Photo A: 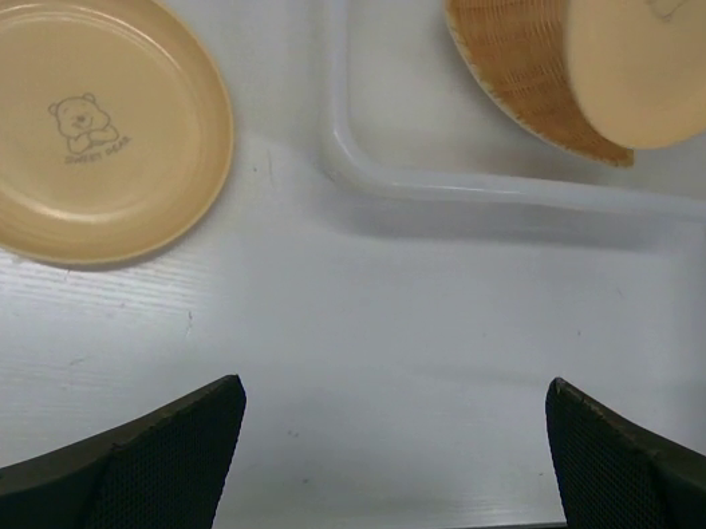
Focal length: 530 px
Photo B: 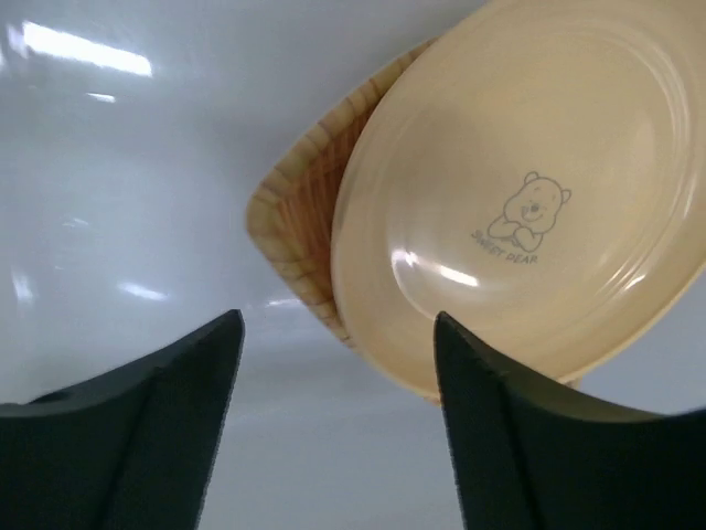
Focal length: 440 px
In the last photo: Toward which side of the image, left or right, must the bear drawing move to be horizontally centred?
Left.
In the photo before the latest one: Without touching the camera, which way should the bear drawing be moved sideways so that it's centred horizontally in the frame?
Right.
